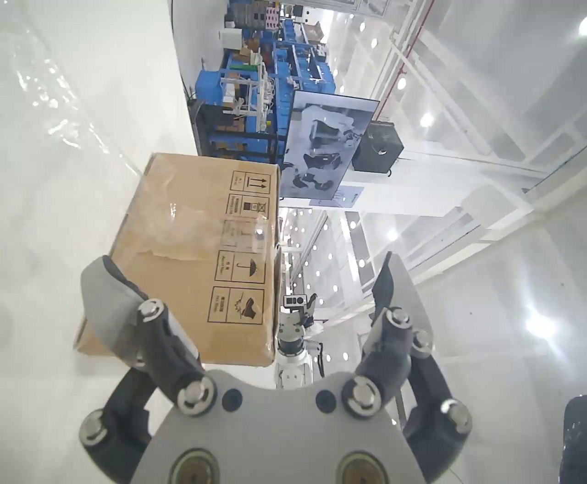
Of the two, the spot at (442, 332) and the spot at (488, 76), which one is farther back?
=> The spot at (442, 332).
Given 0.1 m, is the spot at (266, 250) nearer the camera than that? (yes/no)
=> No.
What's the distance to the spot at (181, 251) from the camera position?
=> About 0.21 m.
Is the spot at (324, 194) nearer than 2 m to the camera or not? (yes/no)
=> No.
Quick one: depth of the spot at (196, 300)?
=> About 0.19 m.
